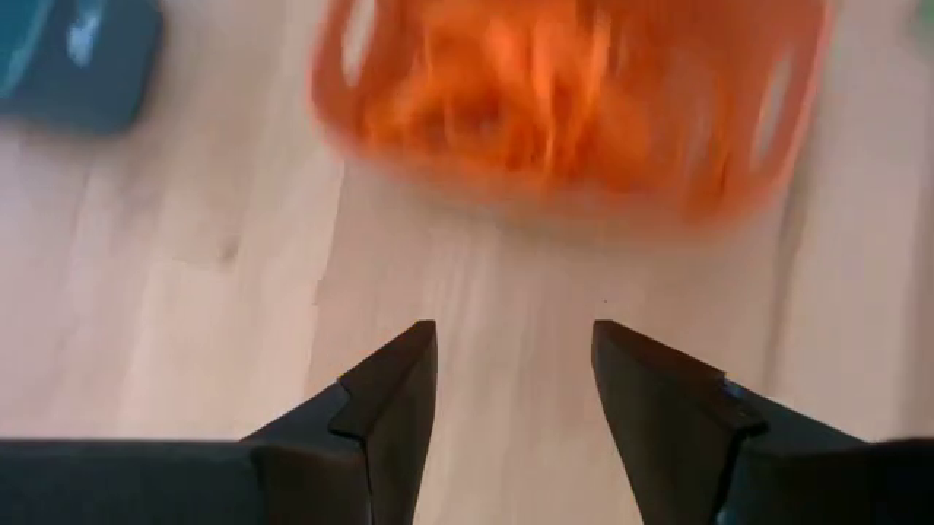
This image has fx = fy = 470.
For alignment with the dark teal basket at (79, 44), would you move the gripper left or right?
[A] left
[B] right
A

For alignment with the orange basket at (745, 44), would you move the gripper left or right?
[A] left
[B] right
B

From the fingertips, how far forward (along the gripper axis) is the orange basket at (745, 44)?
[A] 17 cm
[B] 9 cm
B

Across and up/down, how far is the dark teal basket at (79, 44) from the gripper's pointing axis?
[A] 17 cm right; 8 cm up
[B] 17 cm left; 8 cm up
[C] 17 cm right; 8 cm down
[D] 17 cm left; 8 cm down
B

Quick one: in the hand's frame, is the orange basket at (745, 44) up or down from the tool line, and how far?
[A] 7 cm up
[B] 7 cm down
A

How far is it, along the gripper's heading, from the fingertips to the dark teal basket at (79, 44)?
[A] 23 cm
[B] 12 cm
B

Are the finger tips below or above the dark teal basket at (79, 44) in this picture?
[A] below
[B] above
A

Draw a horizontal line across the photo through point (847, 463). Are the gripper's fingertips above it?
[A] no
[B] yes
B

